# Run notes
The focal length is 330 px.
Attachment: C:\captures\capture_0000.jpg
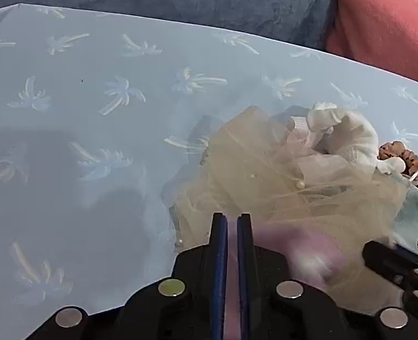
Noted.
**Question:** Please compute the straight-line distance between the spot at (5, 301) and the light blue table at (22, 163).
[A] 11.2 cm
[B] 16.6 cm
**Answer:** [A]

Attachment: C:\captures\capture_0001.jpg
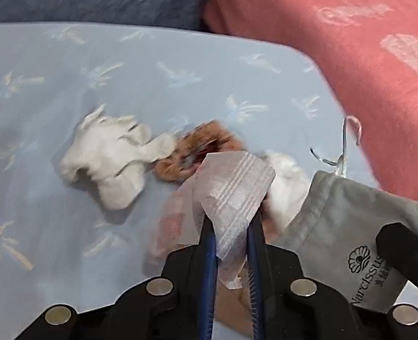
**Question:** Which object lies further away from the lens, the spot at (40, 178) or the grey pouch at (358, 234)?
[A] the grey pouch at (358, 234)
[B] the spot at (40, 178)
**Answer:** [B]

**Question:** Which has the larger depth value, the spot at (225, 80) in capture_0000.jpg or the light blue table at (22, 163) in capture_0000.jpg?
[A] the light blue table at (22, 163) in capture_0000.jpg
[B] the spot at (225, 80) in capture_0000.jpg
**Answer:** [B]

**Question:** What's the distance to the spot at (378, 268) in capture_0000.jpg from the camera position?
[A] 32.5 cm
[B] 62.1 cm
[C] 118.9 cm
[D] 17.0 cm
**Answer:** [D]

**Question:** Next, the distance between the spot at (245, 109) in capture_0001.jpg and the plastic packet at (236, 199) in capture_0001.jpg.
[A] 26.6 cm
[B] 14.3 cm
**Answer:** [A]

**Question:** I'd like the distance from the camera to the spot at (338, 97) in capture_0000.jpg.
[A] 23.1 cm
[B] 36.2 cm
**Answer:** [B]

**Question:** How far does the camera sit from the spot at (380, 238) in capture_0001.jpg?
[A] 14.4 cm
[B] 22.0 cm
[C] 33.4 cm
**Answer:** [A]

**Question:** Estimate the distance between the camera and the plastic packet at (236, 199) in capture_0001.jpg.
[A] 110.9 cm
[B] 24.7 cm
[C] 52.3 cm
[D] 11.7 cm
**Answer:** [D]

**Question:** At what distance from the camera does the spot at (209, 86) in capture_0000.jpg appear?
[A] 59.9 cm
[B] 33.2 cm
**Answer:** [B]

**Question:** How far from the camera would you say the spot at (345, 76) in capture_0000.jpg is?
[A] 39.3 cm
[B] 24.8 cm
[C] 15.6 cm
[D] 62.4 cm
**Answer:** [A]

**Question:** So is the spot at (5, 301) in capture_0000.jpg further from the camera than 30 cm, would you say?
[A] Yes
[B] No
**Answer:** [B]

